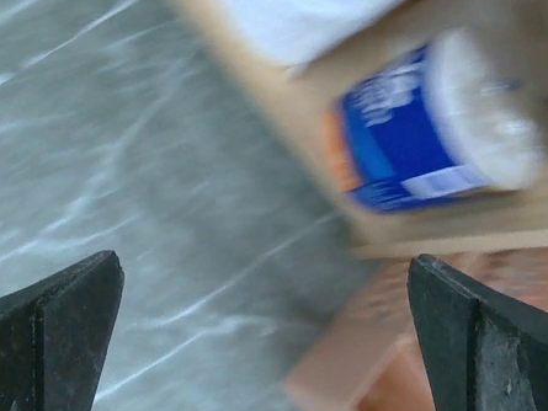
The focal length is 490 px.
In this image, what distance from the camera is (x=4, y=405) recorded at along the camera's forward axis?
8.4cm

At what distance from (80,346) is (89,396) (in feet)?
0.054

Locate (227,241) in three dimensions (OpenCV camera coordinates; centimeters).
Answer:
(-3.6, 2.8, 37.6)

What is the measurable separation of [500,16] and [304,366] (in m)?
0.290

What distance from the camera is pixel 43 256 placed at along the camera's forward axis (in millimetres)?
313

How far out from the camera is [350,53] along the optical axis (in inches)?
14.69

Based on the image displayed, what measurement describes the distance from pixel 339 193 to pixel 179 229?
12.1 cm

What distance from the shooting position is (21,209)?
310 millimetres

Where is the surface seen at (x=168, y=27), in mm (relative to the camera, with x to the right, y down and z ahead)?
(-82, -138, 376)

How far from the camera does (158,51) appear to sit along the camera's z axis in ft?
1.210

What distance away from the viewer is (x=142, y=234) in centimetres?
34.5

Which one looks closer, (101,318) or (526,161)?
(101,318)

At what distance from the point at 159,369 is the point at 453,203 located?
236 mm

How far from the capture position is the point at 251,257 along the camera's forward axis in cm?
38.5

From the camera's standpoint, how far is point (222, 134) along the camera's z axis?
1.266 ft

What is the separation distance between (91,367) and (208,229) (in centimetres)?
24.6

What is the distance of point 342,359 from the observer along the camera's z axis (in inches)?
14.07

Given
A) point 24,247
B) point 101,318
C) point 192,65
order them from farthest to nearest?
point 192,65 → point 24,247 → point 101,318

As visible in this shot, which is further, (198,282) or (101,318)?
(198,282)

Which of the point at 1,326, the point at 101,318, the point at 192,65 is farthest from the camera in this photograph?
the point at 192,65

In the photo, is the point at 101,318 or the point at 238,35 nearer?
the point at 101,318

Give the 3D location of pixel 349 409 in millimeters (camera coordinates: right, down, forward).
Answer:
(48, 131, 311)

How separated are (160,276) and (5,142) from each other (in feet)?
0.439
